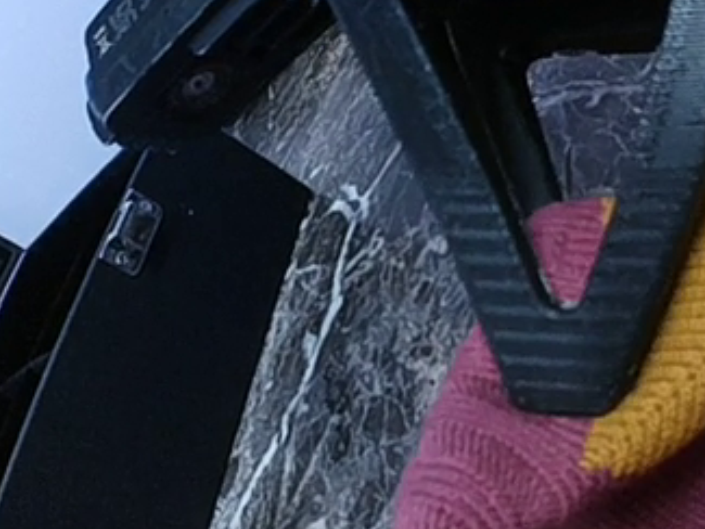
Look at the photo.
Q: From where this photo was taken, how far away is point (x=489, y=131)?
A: Approximately 0.100m
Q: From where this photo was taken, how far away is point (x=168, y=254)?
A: Approximately 0.278m
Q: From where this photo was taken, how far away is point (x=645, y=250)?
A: Approximately 0.084m
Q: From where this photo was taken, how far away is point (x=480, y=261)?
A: Approximately 0.094m
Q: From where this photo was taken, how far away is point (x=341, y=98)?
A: Approximately 0.363m
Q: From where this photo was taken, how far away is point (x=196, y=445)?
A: Approximately 0.266m
